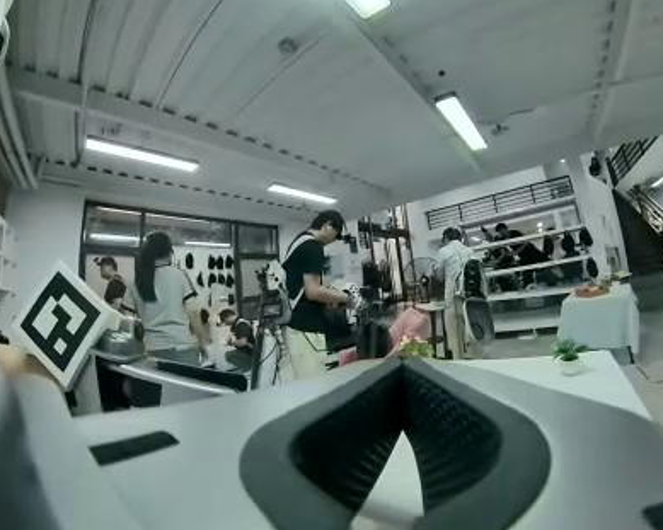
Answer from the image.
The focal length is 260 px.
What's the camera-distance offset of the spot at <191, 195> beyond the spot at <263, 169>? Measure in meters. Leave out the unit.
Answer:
0.74
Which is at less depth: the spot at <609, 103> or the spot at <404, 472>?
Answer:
spot at <404, 472>
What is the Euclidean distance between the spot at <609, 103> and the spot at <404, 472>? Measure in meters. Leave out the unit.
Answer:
3.75
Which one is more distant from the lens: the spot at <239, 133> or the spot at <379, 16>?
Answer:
spot at <239, 133>
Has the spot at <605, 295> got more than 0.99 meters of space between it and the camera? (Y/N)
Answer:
Y.
